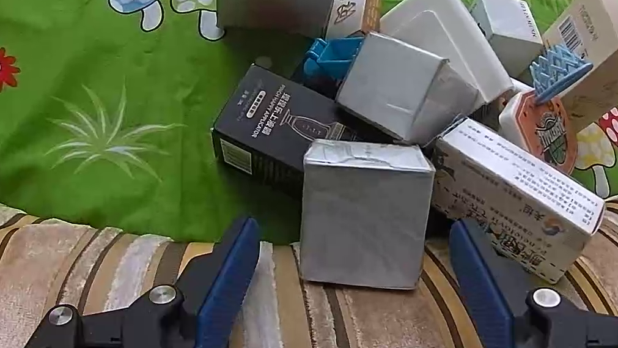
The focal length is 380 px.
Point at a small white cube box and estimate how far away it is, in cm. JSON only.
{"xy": [367, 194], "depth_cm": 11.8}
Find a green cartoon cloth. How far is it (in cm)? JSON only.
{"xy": [75, 76], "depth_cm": 17.1}
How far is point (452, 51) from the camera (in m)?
0.184
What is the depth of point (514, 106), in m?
0.156
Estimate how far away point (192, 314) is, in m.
0.069
